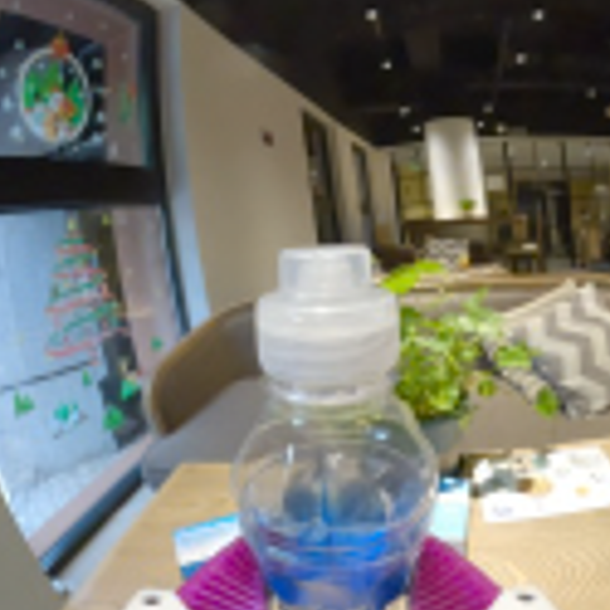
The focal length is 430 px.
Query: How much extra distance from the camera does the spot at pixel (558, 236) have compared with the green plant at (461, 363)? (Unit: cm)
Result: 500.1 cm
Query: How much distance lies between the spot at pixel (187, 456) and the green plant at (461, 363), point to point? (Unit: cm)
Result: 85.6 cm
Query: Judging from the image, how far is the spot at pixel (197, 456) from the spot at pixel (61, 95)? (Unit: cm)
Result: 127.9 cm
Query: Answer this for the image: the spot at pixel (7, 153) closer to the camera than the spot at pixel (173, 285)?
Result: yes
